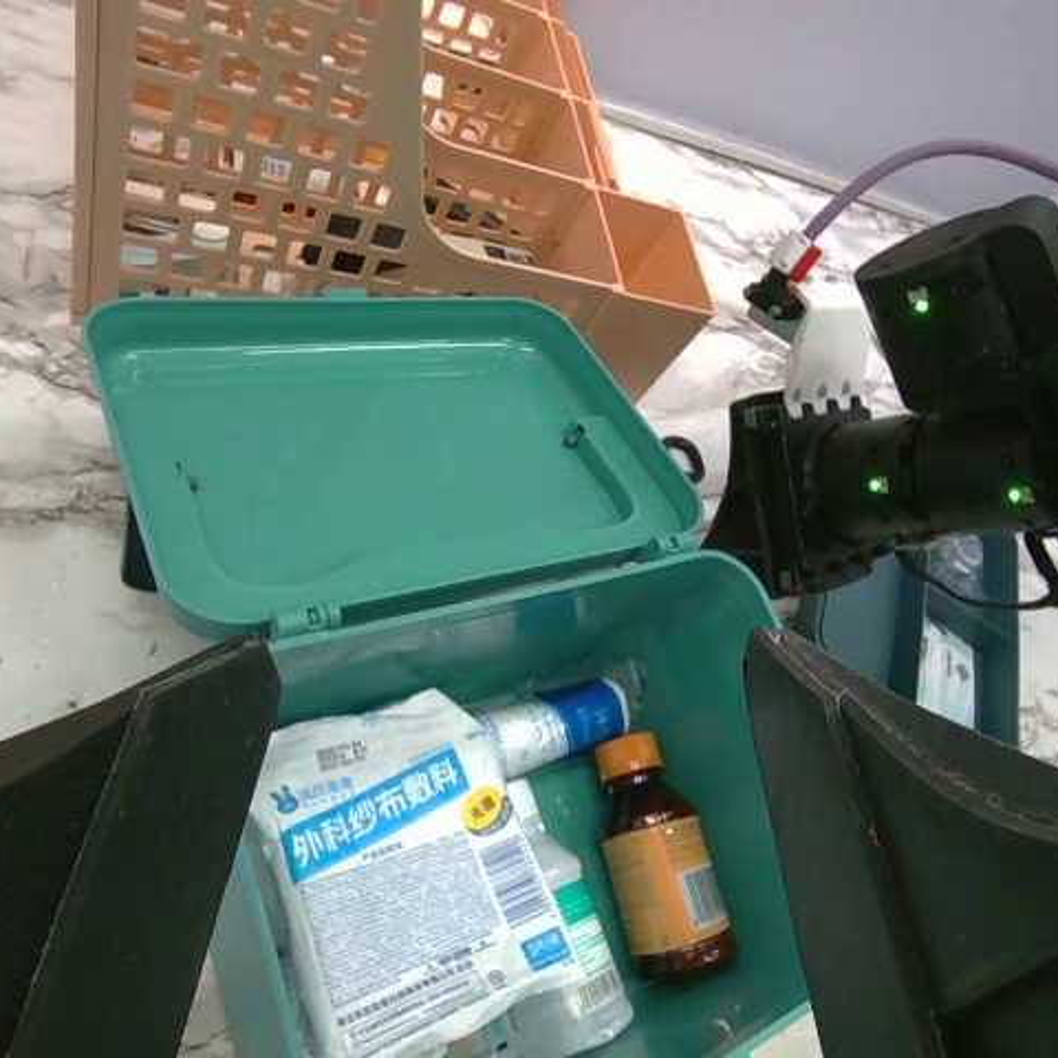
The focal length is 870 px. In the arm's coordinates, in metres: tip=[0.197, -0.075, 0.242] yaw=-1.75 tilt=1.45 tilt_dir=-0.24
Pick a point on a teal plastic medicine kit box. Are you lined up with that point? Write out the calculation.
Teal plastic medicine kit box: pixel (413, 490)
Going straight down, the gripper lands at: (312, 841)
Gap right in the picture ~ 0.020 m
Gap up in the picture ~ 0.135 m
Picture right, in the arm's axes = (cos(yaw), sin(yaw)) = (cos(-1.75), sin(-1.75)) = (-0.178, -0.984)
Picture up, in the arm's axes = (-sin(yaw), cos(yaw)) = (0.984, -0.178)
Move = gap right * picture right + gap up * picture up = 0.020 * (-0.178, -0.984) + 0.135 * (0.984, -0.178) = (0.129, -0.044) m
Target = tip + move = (0.197, -0.075) + (0.129, -0.044) = (0.326, -0.119) m
Length of the move = sqrt(0.129**2 + (-0.044)**2) = 0.136 m
Lined up (within 0.02 m)? 0.136 >= 0.02, so no
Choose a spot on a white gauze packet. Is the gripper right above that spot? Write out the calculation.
White gauze packet: pixel (426, 926)
Going straight down, the gripper lands at: (312, 841)
Gap right in the picture ~ 0.040 m
Gap up in the picture ~ -0.022 m
Picture right, in the arm's axes = (cos(yaw), sin(yaw)) = (cos(-1.75), sin(-1.75)) = (-0.178, -0.984)
Picture up, in the arm's axes = (-sin(yaw), cos(yaw)) = (0.984, -0.178)
Move = gap right * picture right + gap up * picture up = 0.040 * (-0.178, -0.984) + (-0.022) * (0.984, -0.178) = (-0.029, -0.035) m
Target = tip + move = (0.197, -0.075) + (-0.029, -0.035) = (0.168, -0.110) m
Length of the move = sqrt((-0.029)**2 + (-0.035)**2) = 0.045 m
Lined up (within 0.02 m)? 0.045 >= 0.02, so no
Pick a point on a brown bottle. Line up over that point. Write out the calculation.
Brown bottle: pixel (657, 854)
Going straight down, the gripper lands at: (312, 841)
Gap right in the picture ~ 0.149 m
Gap up in the picture ~ 0.016 m
Picture right, in the arm's axes = (cos(yaw), sin(yaw)) = (cos(-1.75), sin(-1.75)) = (-0.178, -0.984)
Picture up, in the arm's axes = (-sin(yaw), cos(yaw)) = (0.984, -0.178)
Move = gap right * picture right + gap up * picture up = 0.149 * (-0.178, -0.984) + 0.016 * (0.984, -0.178) = (-0.011, -0.149) m
Target = tip + move = (0.197, -0.075) + (-0.011, -0.149) = (0.186, -0.224) m
Length of the move = sqrt((-0.011)**2 + (-0.149)**2) = 0.149 m
Lined up before moving (within 0.02 m)? 0.149 >= 0.02, so no
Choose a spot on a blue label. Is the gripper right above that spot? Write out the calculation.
Blue label: pixel (382, 810)
Going straight down, the gripper lands at: (312, 841)
Gap right in the picture ~ 0.023 m
Gap up in the picture ~ 0.014 m
Picture right, in the arm's axes = (cos(yaw), sin(yaw)) = (cos(-1.75), sin(-1.75)) = (-0.178, -0.984)
Picture up, in the arm's axes = (-sin(yaw), cos(yaw)) = (0.984, -0.178)
Move = gap right * picture right + gap up * picture up = 0.023 * (-0.178, -0.984) + 0.014 * (0.984, -0.178) = (0.010, -0.025) m
Target = tip + move = (0.197, -0.075) + (0.010, -0.025) = (0.207, -0.100) m
Length of the move = sqrt(0.010**2 + (-0.025)**2) = 0.027 m
Lined up (within 0.02 m)? 0.027 >= 0.02, so no
